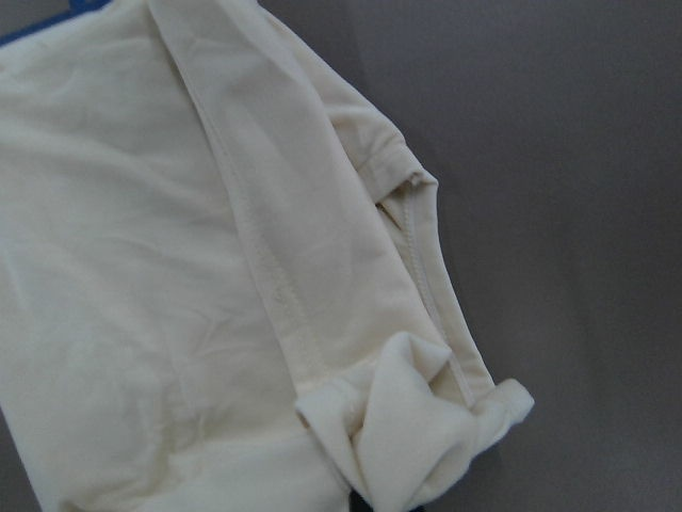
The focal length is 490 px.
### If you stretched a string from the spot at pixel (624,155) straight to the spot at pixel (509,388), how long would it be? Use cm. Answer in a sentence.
My estimate is 12.1 centimeters.

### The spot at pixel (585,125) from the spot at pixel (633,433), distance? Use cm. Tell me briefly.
About 14.7 centimeters apart.

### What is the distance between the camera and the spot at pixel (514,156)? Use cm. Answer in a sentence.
That's 23.7 centimeters.

